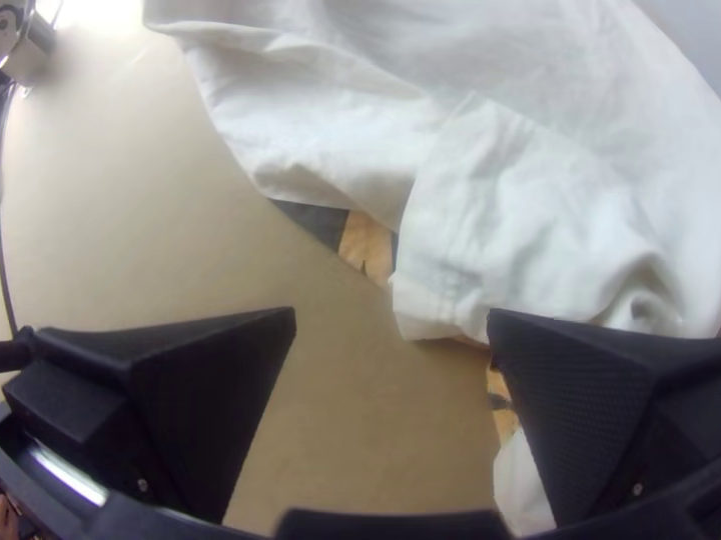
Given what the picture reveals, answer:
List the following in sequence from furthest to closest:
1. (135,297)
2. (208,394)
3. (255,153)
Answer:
(135,297) > (255,153) > (208,394)

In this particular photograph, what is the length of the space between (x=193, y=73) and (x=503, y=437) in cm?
32.1

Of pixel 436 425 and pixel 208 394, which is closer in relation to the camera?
pixel 208 394

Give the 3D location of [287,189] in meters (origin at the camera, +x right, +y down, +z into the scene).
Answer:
(-0.041, -0.044, 0.183)

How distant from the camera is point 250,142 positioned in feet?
0.576

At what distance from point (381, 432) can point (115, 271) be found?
20.4 centimetres

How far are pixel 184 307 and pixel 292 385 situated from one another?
8.1 cm

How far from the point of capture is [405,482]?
184 mm

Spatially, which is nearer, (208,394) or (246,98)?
(208,394)

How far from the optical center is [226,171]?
7.69 inches

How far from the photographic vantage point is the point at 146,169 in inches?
7.83

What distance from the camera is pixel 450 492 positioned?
182mm

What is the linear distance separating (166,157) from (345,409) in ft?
0.646

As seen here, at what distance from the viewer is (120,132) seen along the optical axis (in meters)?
0.202

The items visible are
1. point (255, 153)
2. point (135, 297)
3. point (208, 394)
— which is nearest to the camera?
point (208, 394)

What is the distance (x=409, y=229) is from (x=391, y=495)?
170 millimetres

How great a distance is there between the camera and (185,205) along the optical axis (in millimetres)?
196

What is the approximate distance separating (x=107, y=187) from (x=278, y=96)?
15.1 centimetres

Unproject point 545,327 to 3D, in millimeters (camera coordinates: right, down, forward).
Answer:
(42, 14, 70)

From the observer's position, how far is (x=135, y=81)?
20.4 cm

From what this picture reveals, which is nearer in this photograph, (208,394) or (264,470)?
(208,394)

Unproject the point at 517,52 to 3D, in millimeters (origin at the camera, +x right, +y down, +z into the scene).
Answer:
(111, -156, 193)

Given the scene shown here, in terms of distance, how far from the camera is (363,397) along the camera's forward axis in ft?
0.616
